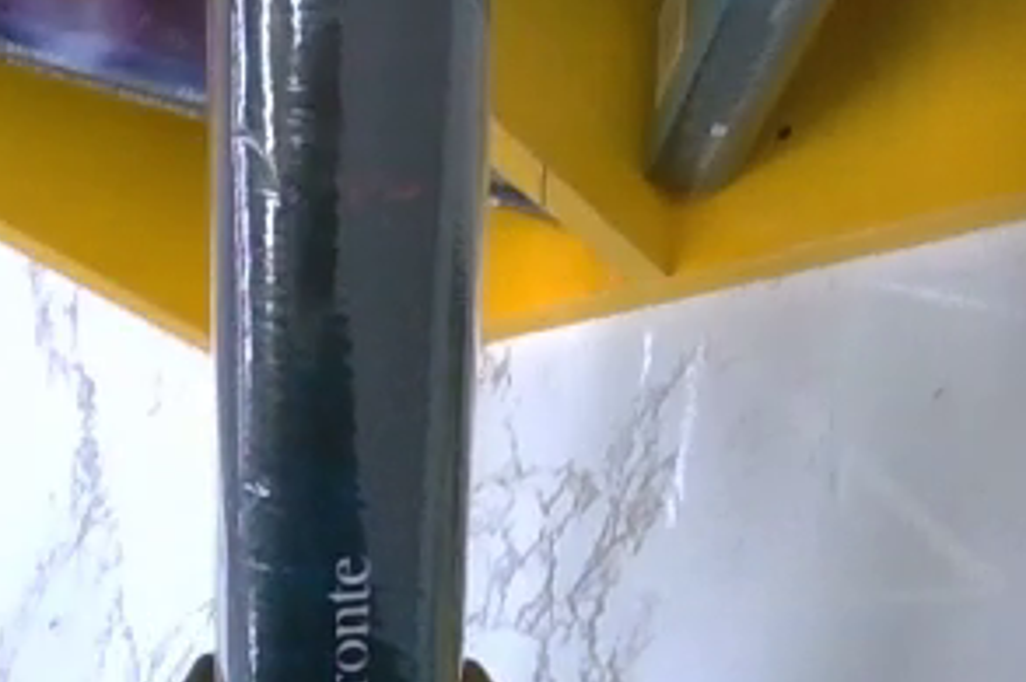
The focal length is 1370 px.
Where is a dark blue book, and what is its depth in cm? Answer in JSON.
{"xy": [344, 190], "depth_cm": 9.3}
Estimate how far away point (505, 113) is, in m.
0.346
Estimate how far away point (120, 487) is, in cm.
56.3
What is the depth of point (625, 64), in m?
0.398
